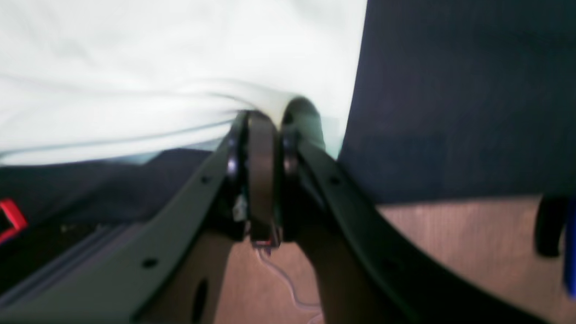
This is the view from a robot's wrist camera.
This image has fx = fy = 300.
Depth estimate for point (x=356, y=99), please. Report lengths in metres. 0.169
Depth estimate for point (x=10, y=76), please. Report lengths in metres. 0.181
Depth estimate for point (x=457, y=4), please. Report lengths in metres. 0.147
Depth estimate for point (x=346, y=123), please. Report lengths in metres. 0.173
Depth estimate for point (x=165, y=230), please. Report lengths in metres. 0.065
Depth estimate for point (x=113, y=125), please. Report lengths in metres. 0.169
